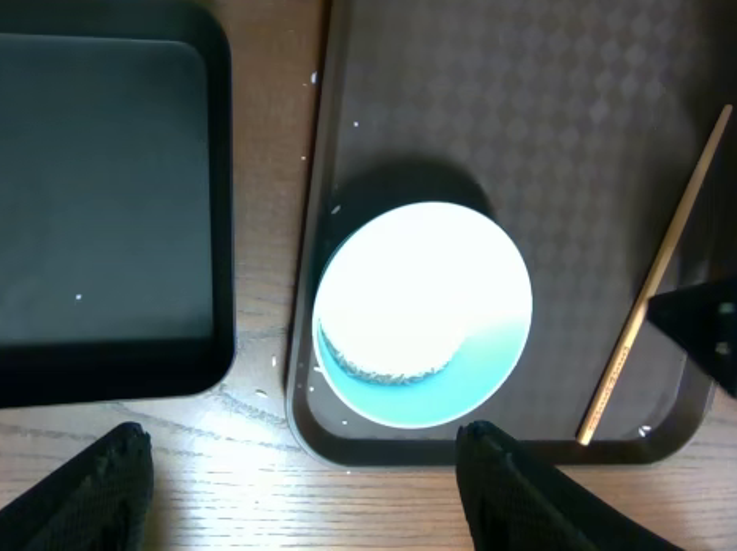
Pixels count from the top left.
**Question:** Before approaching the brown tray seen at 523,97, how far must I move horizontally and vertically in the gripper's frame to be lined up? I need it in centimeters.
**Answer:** 13.2 cm to the right, 3.0 cm up

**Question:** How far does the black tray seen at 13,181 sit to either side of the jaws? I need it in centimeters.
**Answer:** 14.4 cm to the left

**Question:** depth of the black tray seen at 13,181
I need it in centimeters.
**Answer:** Approx. 25.9 cm

